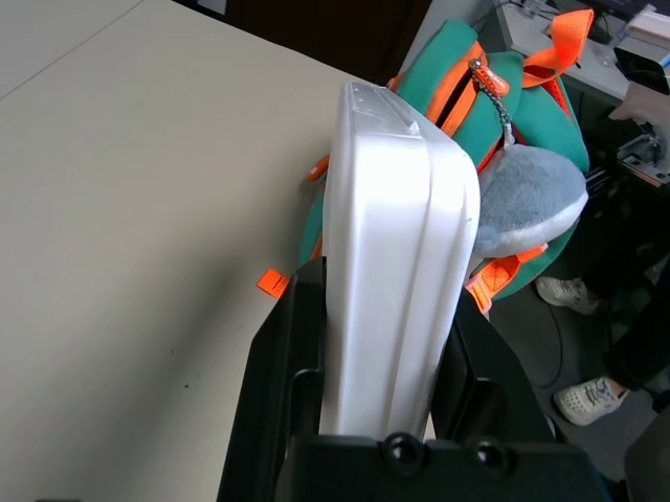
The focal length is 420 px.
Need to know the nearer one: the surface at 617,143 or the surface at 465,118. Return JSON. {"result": "surface at 465,118"}
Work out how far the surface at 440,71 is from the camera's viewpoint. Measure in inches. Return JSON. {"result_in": 10.6}
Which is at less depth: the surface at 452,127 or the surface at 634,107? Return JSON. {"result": "surface at 452,127"}
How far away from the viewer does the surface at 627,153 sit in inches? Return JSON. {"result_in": 12.6}
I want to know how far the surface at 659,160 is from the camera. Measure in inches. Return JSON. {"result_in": 12.3}
